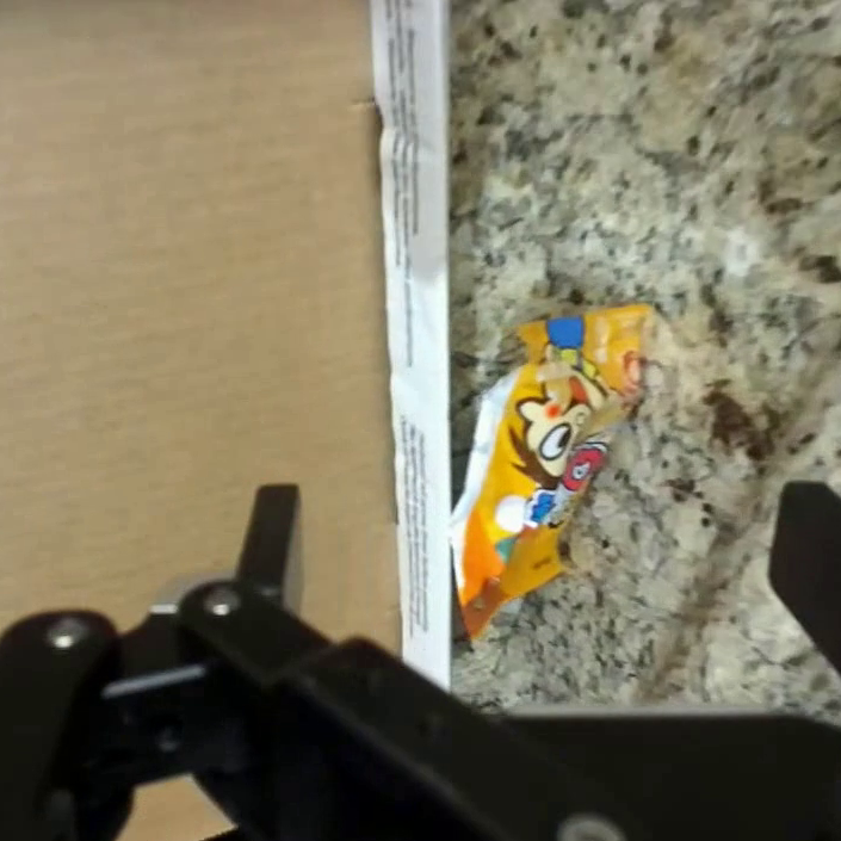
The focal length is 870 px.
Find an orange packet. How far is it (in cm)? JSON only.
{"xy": [548, 459], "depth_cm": 29.3}
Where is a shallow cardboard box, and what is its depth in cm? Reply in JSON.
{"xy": [90, 319], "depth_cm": 24.6}
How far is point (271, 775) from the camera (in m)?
0.100
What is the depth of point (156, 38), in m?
0.217
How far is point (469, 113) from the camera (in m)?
0.256
